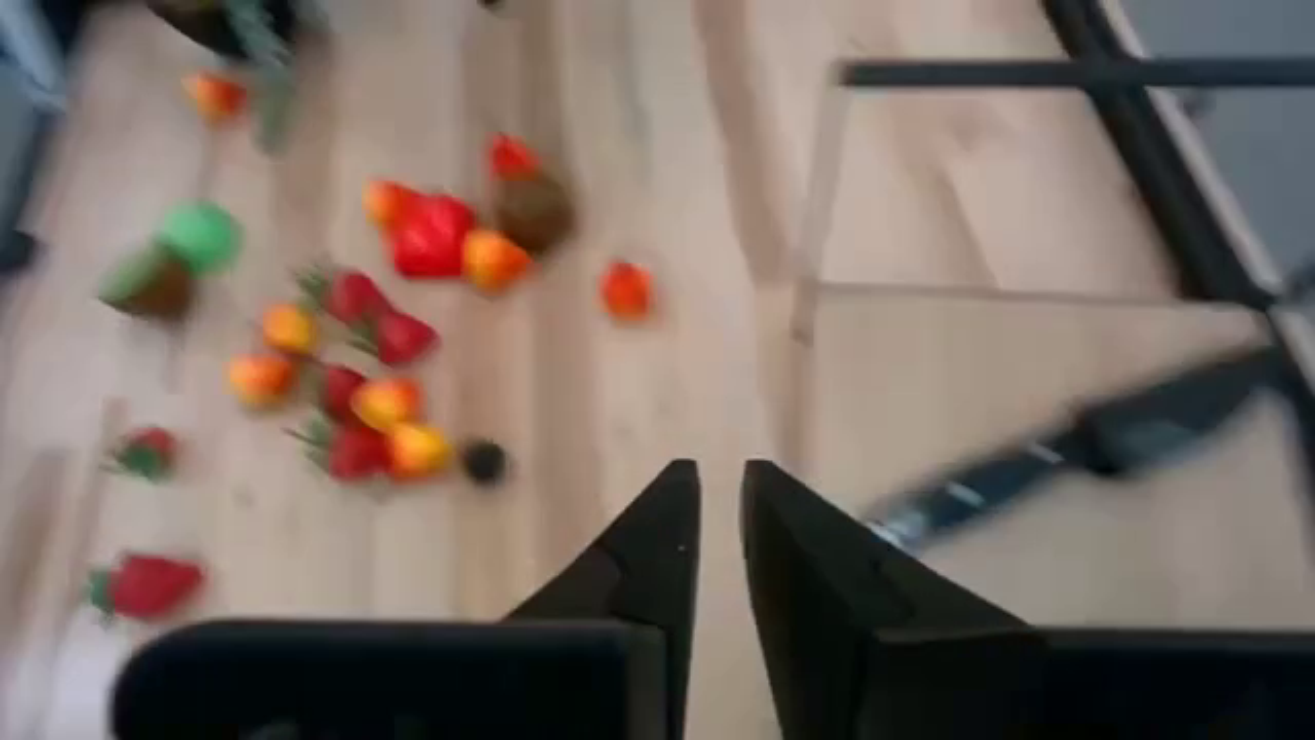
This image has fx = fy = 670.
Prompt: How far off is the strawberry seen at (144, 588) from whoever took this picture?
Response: Approximately 33.3 cm.

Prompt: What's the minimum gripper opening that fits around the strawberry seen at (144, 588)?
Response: Approximately 3.2 cm.

